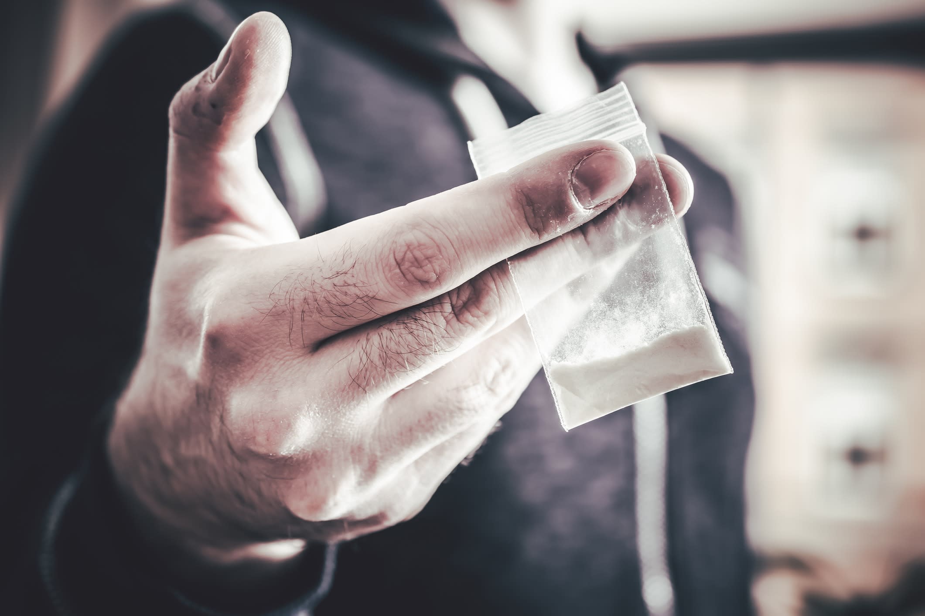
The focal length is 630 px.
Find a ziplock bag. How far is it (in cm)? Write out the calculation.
Pixel: (610, 274)
Opposite edges: (569, 108), (641, 399)
Size in pixels = √((641 − 569)² + (399 − 108)²) = 300 px
Actual size ≈ 6.3 cm
Depth = focal length × actual size ÷ size in pixels = 630 × 6.3 ÷ 300 = 13.2 cm
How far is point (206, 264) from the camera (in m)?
0.138
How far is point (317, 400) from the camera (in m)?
0.126
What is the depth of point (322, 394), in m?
0.125
